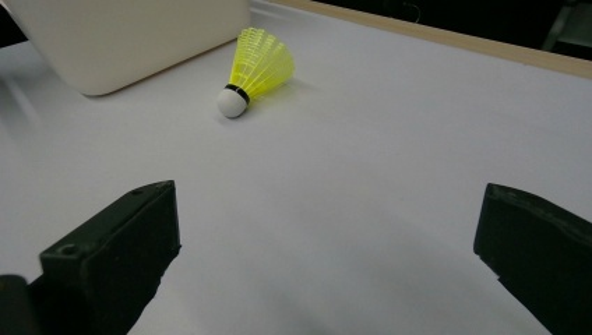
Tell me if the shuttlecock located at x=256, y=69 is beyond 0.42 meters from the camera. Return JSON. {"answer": false}
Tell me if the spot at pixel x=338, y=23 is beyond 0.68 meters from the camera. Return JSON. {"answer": false}
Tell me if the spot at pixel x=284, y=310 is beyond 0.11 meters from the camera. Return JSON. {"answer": true}
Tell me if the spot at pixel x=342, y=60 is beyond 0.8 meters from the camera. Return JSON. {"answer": false}
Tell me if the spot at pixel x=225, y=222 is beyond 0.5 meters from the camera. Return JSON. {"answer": false}
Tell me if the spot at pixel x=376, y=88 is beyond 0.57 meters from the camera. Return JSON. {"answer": false}
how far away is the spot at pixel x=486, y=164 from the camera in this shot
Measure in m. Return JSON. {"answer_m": 0.214}
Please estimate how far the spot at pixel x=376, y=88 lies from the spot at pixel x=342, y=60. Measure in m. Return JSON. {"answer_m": 0.072}
